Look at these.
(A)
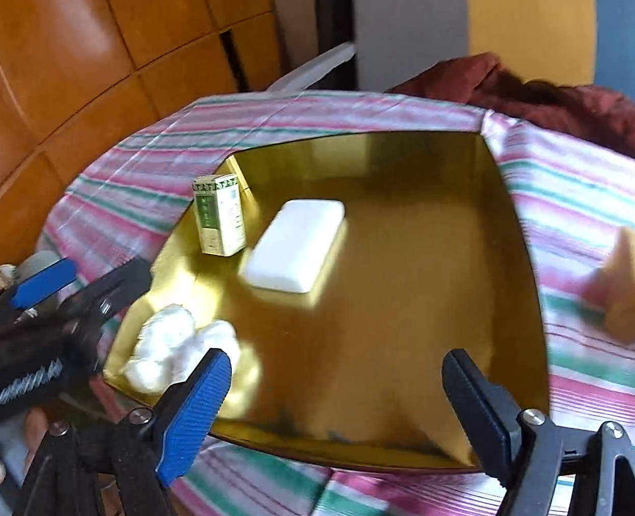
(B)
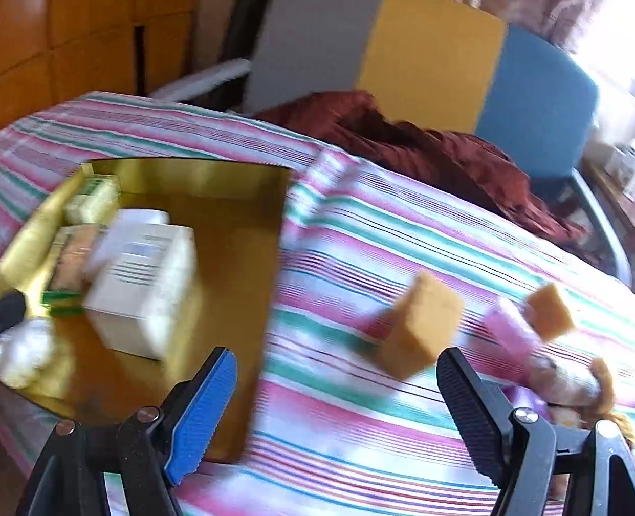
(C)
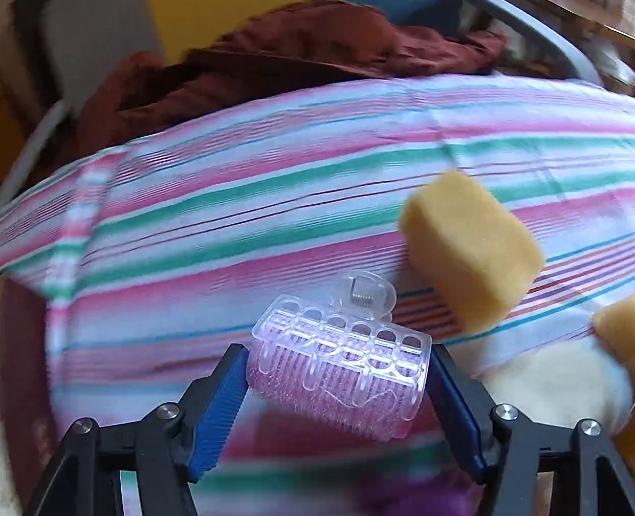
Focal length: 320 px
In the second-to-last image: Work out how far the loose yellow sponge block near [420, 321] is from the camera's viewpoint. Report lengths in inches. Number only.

8.5

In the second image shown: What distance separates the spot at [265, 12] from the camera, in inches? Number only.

32.4

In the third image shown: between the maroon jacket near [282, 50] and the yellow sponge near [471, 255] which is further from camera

maroon jacket

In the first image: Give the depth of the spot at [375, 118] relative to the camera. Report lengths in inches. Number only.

16.8

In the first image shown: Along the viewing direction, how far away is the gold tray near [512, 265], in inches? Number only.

7.5

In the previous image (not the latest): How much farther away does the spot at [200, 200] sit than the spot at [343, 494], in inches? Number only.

7.1

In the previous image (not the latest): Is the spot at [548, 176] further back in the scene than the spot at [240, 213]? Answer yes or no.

Yes

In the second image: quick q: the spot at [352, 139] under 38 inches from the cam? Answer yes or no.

Yes

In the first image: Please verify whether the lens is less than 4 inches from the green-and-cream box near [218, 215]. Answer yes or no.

No

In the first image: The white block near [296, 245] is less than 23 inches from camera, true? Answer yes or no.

Yes

